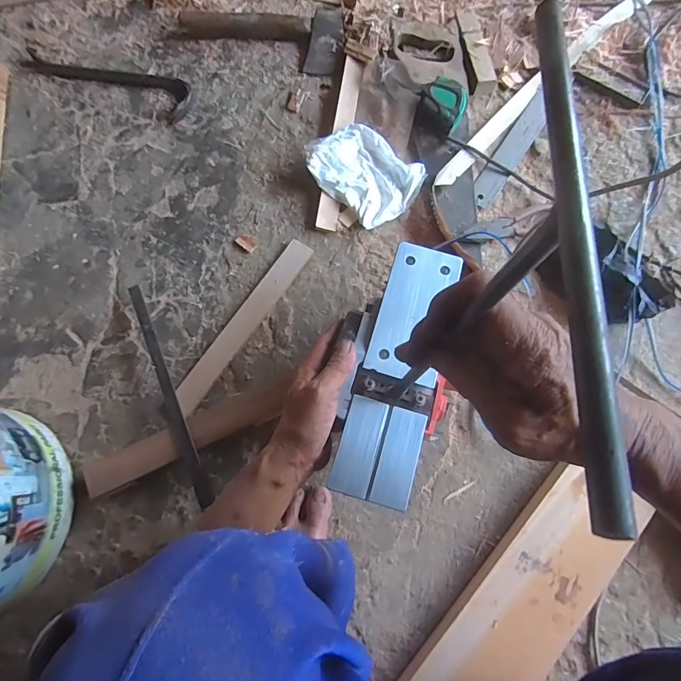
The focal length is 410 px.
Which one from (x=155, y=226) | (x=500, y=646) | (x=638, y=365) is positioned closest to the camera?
(x=500, y=646)

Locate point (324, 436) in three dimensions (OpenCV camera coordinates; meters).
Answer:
(-0.014, 0.088, 0.374)

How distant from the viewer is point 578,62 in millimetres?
667

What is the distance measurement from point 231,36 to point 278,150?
24.2 centimetres

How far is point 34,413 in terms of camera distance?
57.4 centimetres

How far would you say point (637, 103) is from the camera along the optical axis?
0.661 m

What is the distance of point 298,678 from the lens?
0.454 ft

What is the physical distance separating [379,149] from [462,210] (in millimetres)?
160

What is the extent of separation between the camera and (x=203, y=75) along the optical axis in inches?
27.60

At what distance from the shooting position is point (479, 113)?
665 mm

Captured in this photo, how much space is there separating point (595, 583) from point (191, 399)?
0.554m

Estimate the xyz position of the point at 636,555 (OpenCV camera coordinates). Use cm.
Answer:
(37.9, 27.5, 50.2)

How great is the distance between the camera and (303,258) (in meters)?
0.596

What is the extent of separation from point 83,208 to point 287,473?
1.817ft

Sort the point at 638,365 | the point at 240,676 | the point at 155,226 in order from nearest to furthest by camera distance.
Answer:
the point at 240,676 < the point at 638,365 < the point at 155,226

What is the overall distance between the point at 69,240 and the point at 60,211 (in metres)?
0.052

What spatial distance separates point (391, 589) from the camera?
19.63 inches

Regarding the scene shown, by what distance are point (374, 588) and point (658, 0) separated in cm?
106.2

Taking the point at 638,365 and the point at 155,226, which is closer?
the point at 638,365

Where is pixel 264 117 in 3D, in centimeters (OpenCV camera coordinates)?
(-12.3, -36.6, 67.8)

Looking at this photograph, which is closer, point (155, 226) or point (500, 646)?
point (500, 646)

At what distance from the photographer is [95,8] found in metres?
0.743
